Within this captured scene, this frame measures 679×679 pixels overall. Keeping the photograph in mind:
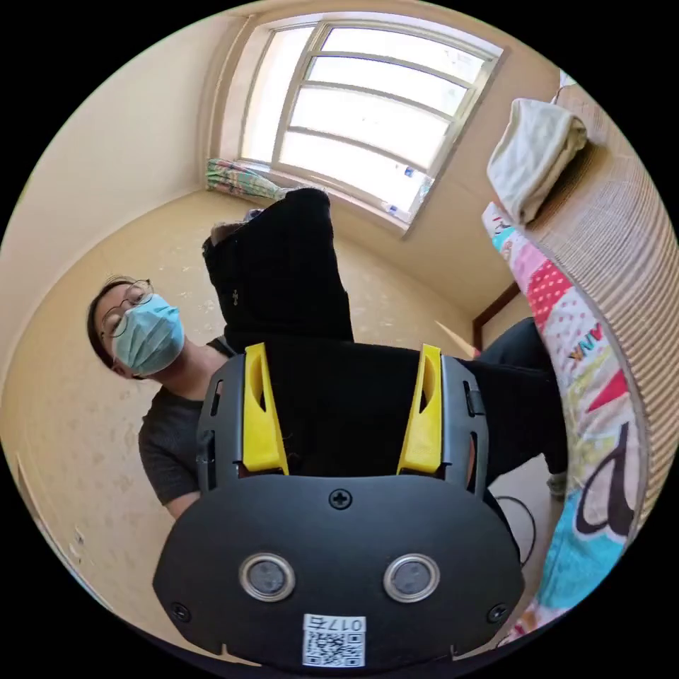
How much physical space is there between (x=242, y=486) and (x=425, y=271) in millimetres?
1801

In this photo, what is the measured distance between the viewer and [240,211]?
55.92 inches

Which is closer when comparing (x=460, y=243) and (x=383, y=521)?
(x=383, y=521)

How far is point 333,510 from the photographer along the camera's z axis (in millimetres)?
41

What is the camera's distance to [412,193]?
1.207 m

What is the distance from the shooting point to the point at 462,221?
1103mm

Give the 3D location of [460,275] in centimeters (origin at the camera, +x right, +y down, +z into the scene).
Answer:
(98.2, -59.7, 141.9)

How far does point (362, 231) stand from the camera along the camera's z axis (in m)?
1.521

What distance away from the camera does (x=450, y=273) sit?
1443 millimetres

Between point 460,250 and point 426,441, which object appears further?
point 460,250

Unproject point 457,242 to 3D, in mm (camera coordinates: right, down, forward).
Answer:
(880, -794, 1244)

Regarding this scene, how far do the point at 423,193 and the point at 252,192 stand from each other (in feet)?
4.776

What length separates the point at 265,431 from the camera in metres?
0.067

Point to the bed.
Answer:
(622, 283)

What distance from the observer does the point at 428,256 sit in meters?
1.430

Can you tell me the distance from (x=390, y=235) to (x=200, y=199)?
1.923 m

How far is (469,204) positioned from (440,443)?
5.308ft
